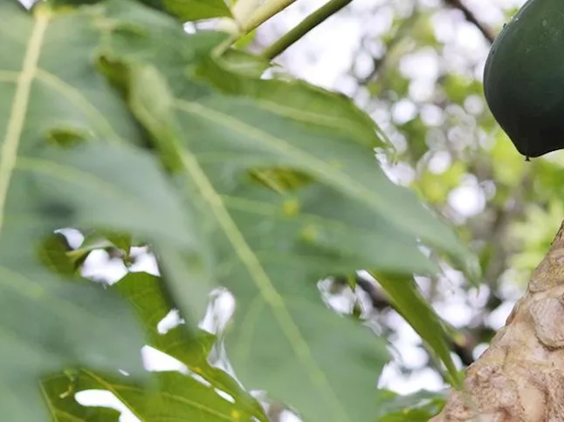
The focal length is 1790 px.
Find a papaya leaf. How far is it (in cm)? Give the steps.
Location: (278, 221)
Endpoints: (124, 0), (375, 405)
Apparent size = sqrt((375 - 124)^2 + (405 - 0)^2) = 476 px
Actual size ≈ 35.0 cm
Depth = focal length * actual size / apparent size = 1790 * 35.0 / 476 = 131.6 cm
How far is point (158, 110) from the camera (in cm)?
134.0
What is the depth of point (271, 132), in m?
1.366
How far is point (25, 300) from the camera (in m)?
1.223
